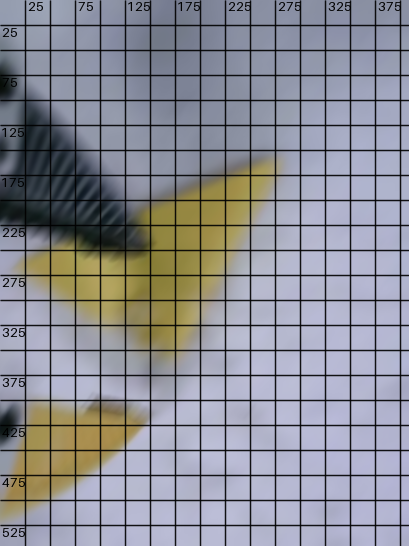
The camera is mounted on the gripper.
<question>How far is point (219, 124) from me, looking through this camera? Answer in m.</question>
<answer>0.118</answer>
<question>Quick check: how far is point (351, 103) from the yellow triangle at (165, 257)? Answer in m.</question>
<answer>0.069</answer>
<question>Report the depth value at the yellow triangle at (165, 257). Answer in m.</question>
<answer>0.123</answer>
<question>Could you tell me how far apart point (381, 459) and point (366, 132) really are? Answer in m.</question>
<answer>0.089</answer>
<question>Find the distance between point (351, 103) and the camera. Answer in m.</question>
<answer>0.106</answer>
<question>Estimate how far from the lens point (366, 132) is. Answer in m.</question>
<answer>0.105</answer>
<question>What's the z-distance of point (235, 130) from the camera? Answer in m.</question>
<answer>0.117</answer>
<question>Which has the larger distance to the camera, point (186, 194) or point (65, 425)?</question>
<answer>point (186, 194)</answer>
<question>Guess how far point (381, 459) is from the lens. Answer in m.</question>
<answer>0.104</answer>
